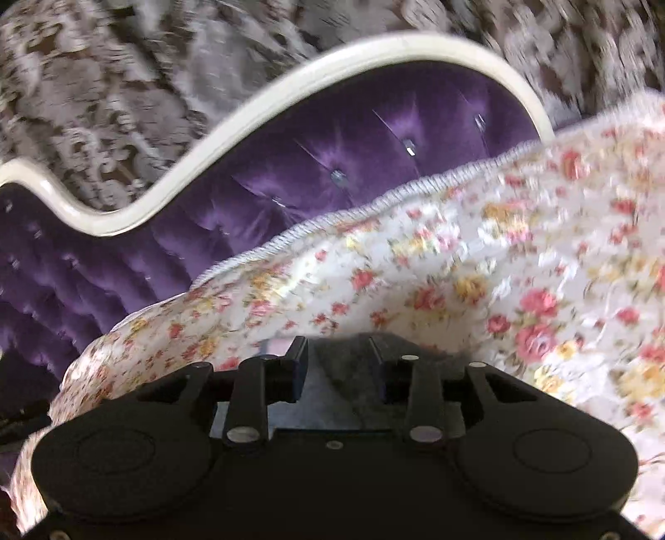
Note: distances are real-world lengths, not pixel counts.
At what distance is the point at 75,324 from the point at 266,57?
0.627 meters

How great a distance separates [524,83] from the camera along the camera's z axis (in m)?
0.315

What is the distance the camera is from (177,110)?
0.364 metres

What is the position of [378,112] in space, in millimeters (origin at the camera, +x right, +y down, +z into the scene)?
(51, -188, 332)

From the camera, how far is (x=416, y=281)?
0.765ft

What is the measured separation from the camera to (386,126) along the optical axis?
337mm

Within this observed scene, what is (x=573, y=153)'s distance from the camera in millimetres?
251

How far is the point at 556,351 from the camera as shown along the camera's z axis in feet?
0.443

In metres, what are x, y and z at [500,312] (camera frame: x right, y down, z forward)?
(0.103, 0.026, 0.175)

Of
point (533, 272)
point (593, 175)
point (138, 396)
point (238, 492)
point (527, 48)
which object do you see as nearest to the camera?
point (238, 492)

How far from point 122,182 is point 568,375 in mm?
619

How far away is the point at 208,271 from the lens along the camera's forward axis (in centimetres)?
43.4

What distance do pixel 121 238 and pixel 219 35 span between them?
37.2 centimetres

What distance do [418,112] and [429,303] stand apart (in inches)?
9.63

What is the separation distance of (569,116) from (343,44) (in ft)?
1.193

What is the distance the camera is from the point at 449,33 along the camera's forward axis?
12.02 inches

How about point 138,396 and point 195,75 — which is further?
point 195,75

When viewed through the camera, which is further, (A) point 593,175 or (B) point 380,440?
(A) point 593,175

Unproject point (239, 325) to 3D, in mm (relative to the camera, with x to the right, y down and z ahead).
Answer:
(-94, 53, 292)

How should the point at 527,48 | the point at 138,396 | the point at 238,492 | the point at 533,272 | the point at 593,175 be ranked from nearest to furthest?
the point at 238,492 < the point at 138,396 < the point at 533,272 < the point at 593,175 < the point at 527,48

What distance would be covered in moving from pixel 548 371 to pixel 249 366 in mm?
146

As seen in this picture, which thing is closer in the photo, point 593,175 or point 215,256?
point 593,175

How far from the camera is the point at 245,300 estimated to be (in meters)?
0.317
